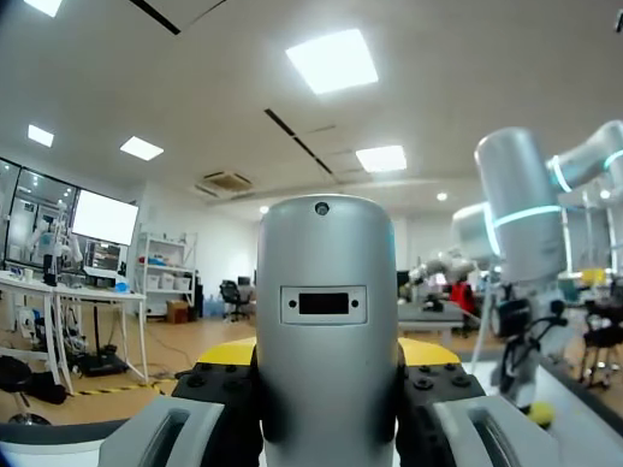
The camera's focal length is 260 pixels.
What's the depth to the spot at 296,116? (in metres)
2.55 meters
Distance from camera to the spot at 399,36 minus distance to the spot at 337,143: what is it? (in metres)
-1.67 meters
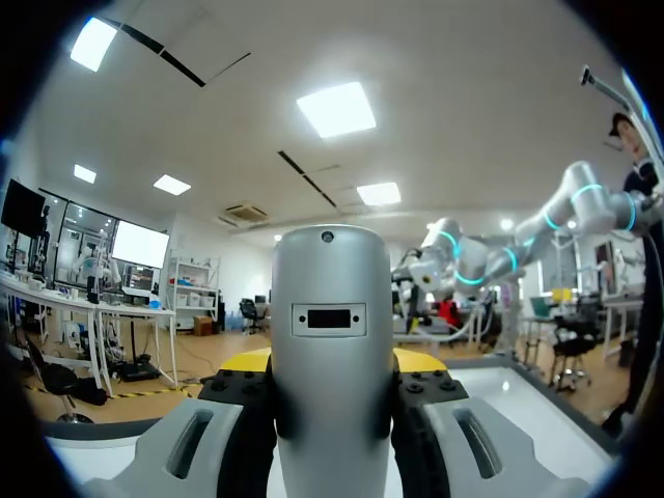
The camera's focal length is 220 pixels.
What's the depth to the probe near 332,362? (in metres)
0.07 meters
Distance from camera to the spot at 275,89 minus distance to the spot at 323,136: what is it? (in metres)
-0.56 meters
